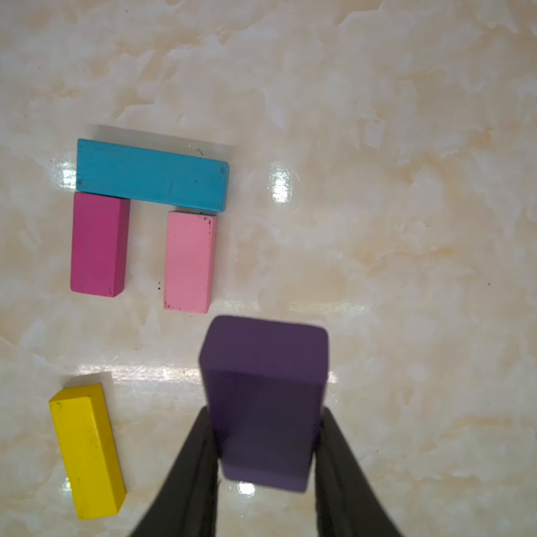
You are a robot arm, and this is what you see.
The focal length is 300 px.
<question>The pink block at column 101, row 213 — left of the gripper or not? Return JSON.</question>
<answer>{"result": true}</answer>
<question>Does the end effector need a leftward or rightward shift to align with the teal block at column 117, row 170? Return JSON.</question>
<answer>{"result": "left"}</answer>
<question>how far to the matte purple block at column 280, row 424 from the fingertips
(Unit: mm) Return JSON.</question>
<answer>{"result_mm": 27}</answer>
